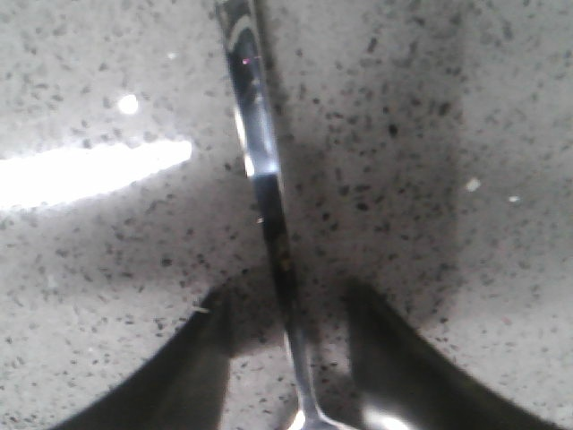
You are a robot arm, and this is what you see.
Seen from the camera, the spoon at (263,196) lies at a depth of 113 millimeters.
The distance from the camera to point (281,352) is 131 millimeters.
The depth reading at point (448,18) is 102 millimeters.
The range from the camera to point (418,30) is 102 millimeters.
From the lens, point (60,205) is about 109 millimeters away.
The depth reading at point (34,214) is 109 millimeters.
